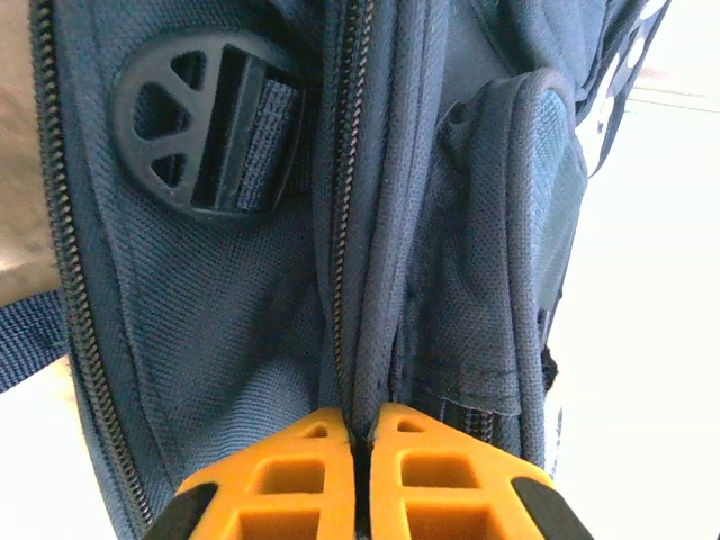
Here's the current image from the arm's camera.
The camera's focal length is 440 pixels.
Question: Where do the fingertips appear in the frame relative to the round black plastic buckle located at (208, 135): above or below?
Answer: below

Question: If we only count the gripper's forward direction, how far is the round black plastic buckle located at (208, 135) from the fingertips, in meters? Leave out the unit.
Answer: 0.014

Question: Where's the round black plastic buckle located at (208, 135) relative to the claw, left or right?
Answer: left

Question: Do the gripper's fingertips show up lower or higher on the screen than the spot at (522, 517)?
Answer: higher

